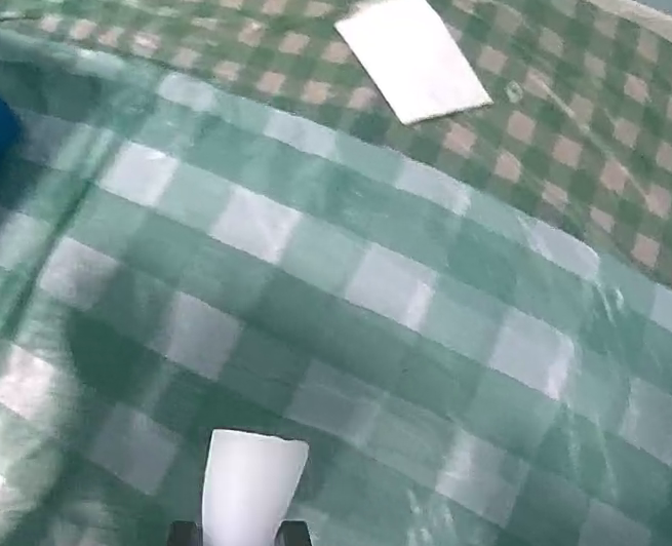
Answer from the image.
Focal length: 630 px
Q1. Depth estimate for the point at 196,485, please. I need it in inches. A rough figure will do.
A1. About 10 in.

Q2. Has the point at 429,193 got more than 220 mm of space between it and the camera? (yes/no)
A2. yes

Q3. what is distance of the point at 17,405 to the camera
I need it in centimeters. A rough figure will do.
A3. It's about 27 cm away.

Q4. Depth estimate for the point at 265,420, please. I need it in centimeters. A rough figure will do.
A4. It's roughly 26 cm from the lens.

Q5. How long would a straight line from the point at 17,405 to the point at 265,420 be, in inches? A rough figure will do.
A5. Around 5 in, point to point.

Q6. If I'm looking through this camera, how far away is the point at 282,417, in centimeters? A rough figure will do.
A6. 26 cm or so.

